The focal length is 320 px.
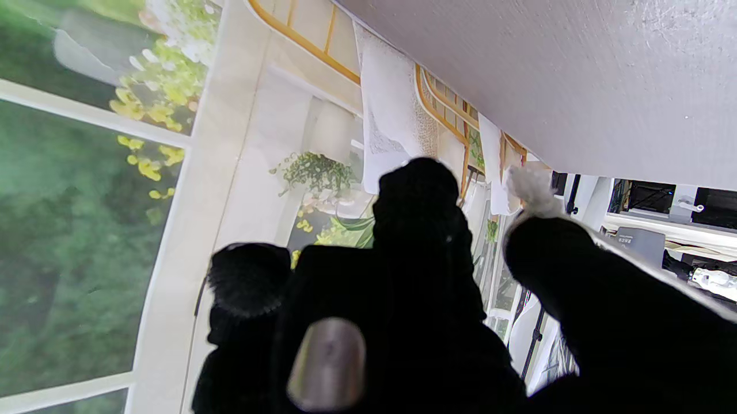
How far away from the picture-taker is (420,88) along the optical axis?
515 mm

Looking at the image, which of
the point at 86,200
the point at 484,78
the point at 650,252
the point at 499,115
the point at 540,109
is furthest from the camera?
the point at 650,252

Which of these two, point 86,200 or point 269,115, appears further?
point 269,115

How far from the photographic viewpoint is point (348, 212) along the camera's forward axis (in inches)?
17.71

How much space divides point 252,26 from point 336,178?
7.55 inches

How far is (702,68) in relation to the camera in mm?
310

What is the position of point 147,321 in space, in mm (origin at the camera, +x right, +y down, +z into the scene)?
(-207, 107, 282)

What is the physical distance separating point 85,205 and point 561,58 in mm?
480

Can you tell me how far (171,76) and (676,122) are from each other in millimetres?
620

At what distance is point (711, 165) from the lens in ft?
1.793

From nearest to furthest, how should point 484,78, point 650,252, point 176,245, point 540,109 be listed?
point 176,245, point 484,78, point 540,109, point 650,252

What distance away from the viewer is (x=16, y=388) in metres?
0.219

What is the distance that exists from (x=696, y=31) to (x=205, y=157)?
453mm

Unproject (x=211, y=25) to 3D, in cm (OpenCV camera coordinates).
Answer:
(-15.1, -16.4, 28.5)

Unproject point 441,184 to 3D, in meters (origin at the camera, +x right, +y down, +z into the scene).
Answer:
(0.016, -0.005, 0.076)

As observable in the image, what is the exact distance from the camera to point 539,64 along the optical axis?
380 mm

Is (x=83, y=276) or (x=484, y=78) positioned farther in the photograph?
(x=484, y=78)

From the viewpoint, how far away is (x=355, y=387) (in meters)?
0.045

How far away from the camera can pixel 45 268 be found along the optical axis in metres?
0.223

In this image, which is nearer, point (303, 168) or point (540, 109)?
point (303, 168)

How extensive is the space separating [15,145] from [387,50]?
39.1 centimetres

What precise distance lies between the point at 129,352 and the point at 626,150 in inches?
31.00

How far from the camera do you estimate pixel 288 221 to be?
1.243ft
